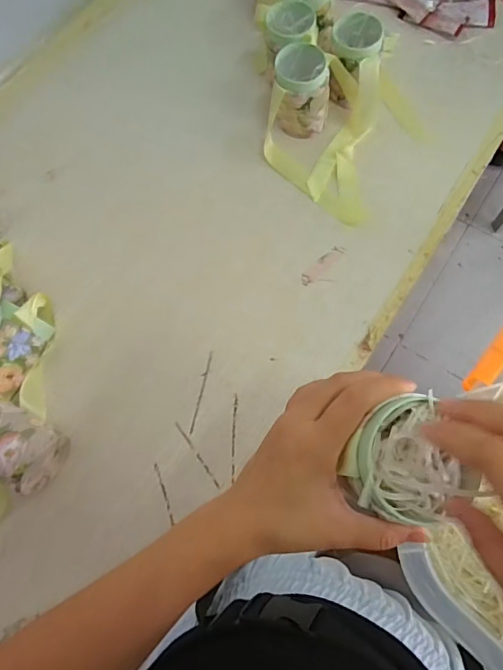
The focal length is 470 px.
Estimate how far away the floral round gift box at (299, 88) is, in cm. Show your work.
Edges: (301, 41), (301, 138)
True span: about 13.3 cm
Apparent span = 138 - 41 = 97 px
Depth = focal length * true span / apparent span = 470 * 13.3 / 97 = 64.4 cm
